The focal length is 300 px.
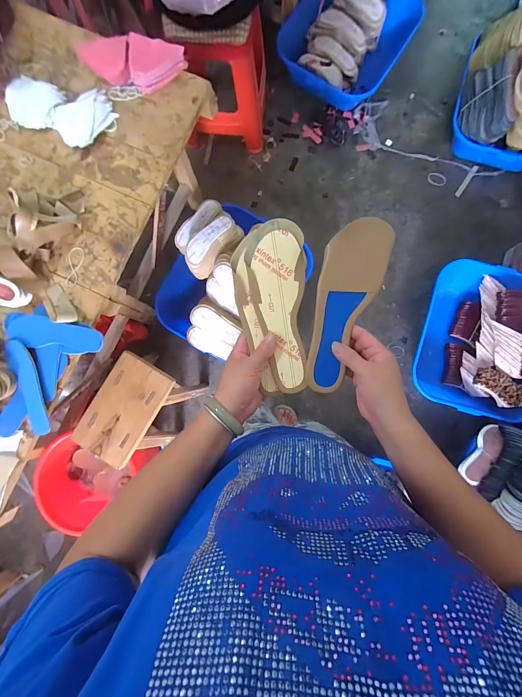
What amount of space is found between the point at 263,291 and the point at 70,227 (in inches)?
23.83

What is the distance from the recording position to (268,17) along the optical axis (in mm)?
1438

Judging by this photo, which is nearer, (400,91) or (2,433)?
(2,433)

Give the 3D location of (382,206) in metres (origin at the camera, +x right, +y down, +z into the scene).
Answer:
(0.604, -0.705, 1.469)

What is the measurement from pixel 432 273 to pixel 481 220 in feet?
1.113

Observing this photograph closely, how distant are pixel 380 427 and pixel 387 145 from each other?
5.448ft

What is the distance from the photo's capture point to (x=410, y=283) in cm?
141.5

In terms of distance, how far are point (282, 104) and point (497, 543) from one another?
189.6 cm

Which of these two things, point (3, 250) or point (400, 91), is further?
point (400, 91)

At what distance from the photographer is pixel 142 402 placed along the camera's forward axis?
947 millimetres

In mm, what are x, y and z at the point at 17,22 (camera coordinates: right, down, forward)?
(-635, -850, 770)

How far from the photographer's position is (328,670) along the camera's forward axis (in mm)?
150

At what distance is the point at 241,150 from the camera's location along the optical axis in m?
1.460

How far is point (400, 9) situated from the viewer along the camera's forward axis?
140.5 cm

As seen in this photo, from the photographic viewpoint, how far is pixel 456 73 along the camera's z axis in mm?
1584

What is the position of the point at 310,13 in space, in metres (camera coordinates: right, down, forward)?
(0.224, -1.513, 1.334)

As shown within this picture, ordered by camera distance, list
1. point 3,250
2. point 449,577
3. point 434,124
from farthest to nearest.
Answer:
point 434,124 → point 3,250 → point 449,577

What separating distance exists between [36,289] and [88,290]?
0.120 meters

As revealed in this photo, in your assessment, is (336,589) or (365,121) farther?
(365,121)

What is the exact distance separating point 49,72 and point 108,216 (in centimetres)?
43.8

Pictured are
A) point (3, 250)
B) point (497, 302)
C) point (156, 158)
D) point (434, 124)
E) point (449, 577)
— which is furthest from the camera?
point (434, 124)

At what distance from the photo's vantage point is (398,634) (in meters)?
0.161

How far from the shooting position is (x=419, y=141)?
149.1 centimetres
